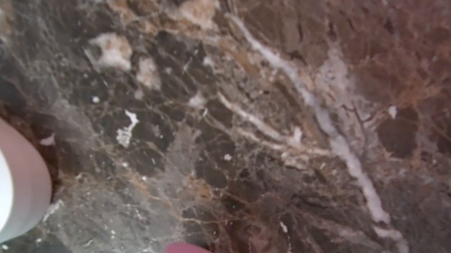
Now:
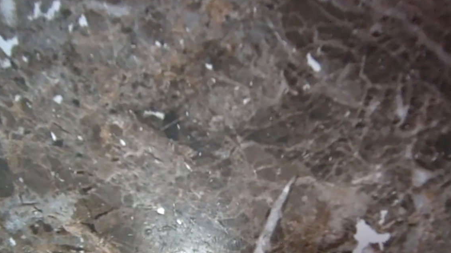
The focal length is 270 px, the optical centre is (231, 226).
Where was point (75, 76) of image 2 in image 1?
out of view
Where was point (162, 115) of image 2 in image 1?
out of view
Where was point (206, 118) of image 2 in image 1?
out of view
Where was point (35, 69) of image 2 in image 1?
out of view
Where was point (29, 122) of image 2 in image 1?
out of view
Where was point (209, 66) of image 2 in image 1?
out of view
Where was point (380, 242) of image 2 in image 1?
out of view
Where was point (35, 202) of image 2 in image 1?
out of view
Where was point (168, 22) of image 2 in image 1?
out of view
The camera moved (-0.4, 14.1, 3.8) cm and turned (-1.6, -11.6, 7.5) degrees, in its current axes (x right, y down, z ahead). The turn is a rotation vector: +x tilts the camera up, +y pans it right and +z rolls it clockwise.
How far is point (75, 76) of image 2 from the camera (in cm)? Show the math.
Same point in image 1: out of view, so can't triangulate
Depth ≈ 10.3 cm
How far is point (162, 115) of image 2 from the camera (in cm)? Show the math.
Same point in image 1: out of view, so can't triangulate
Depth ≈ 10.0 cm
